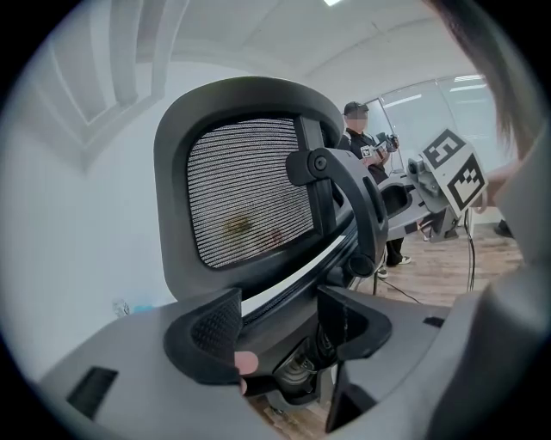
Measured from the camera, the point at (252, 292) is 90 millimetres away.
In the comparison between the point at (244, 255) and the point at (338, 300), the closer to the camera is the point at (338, 300).
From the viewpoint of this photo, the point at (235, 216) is 96 millimetres away.
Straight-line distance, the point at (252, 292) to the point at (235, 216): 60 millimetres.
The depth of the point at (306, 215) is 113 millimetres.
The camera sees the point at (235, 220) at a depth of 96 millimetres.
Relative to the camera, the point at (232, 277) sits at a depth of 89 millimetres.
